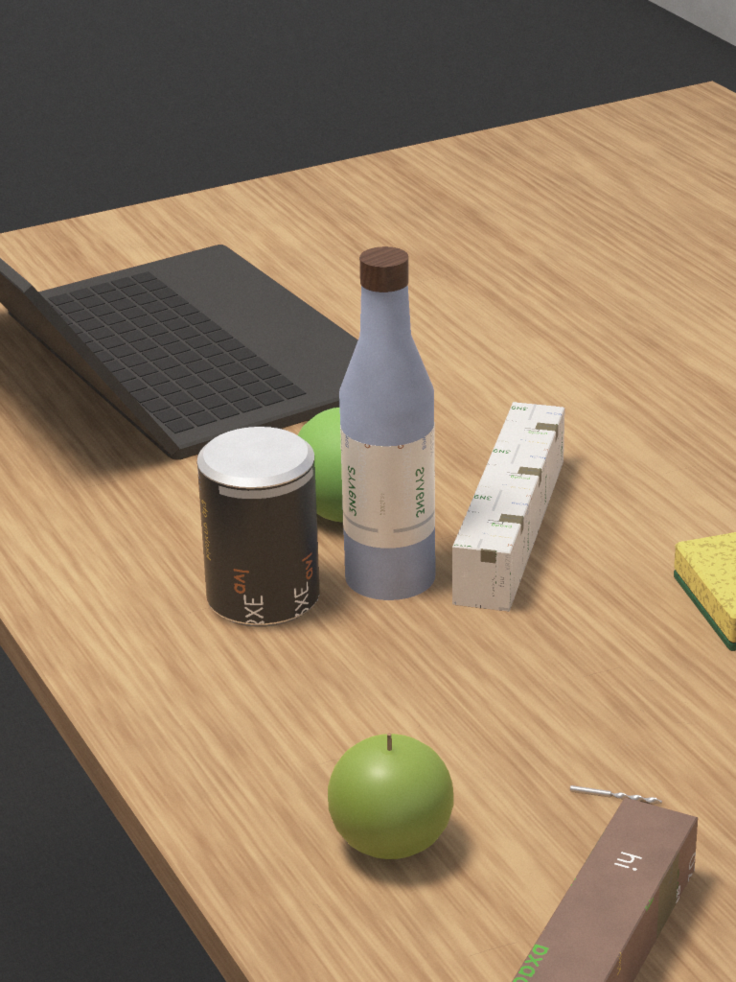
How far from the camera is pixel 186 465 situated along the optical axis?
1619mm

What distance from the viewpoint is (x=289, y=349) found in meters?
1.75

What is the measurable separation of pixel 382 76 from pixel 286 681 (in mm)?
3716

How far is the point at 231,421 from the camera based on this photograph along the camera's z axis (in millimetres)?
1650

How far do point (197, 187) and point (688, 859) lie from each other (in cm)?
335.8

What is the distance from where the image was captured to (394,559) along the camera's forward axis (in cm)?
144.4

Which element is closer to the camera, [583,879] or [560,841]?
[583,879]

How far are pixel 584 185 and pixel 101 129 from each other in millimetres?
2801

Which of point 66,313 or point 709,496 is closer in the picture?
point 709,496

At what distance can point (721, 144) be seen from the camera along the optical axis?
2.13 metres

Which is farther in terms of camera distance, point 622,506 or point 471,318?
point 471,318

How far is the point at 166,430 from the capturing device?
1.64 meters

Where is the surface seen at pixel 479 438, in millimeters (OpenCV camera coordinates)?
(82, -38, 1644)

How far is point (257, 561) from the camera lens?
1.41m

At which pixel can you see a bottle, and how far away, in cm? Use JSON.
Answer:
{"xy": [387, 441], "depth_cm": 139.9}

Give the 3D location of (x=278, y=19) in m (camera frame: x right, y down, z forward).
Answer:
(-0.212, -1.116, 5.301)

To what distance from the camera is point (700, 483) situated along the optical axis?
62.22 inches

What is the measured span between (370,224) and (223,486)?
651mm
